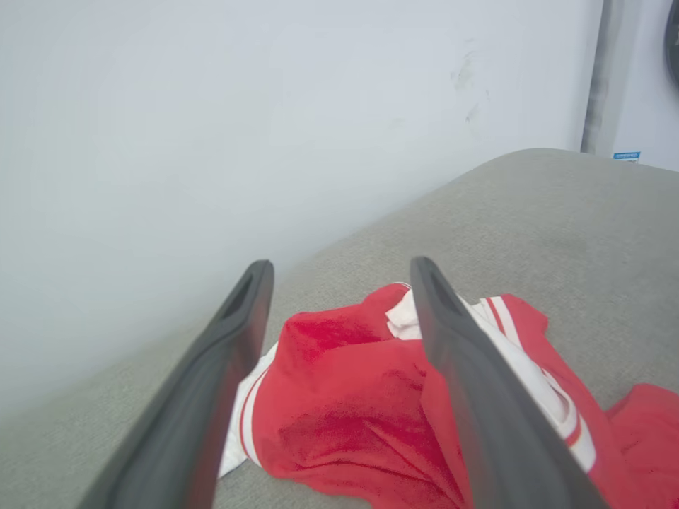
Input: camera to the surface at (233, 263) distance pls
(A) 578 millimeters
(B) 946 millimeters
Output: (A) 578 millimeters
Input: Depth estimate for the surface at (147, 37), please.
(A) 403 millimeters
(B) 674 millimeters
Output: (A) 403 millimeters
Input: Would the surface at (243, 219) be more than 1100 millimeters from the camera in this shot?
(A) Yes
(B) No
Output: (B) No
Input: Is the surface at (108, 232) farther from the camera than the surface at (274, 193)?
(A) No
(B) Yes
Output: (A) No
